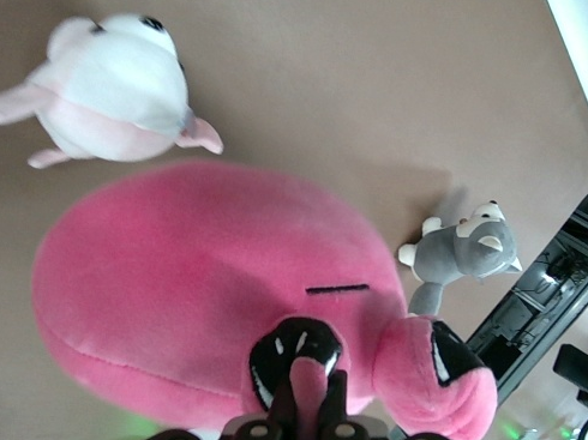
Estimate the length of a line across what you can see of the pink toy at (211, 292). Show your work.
True size ≈ 21.1 cm
Edges: (68, 213), (476, 439)
Size in pixels = √((476 - 68)² + (439 - 213)²) = 466 px
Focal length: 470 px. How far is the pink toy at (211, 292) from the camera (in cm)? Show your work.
Distance from the camera = focal length · true size / size in pixels = 470 · 21.1 / 466 = 21.3 cm
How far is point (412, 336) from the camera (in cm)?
20.9
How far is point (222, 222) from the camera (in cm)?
20.9
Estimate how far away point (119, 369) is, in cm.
18.6
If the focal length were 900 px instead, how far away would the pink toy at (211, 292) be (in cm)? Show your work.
Distance from the camera = focal length · true size / size in pixels = 900 · 21.1 / 466 = 40.8 cm
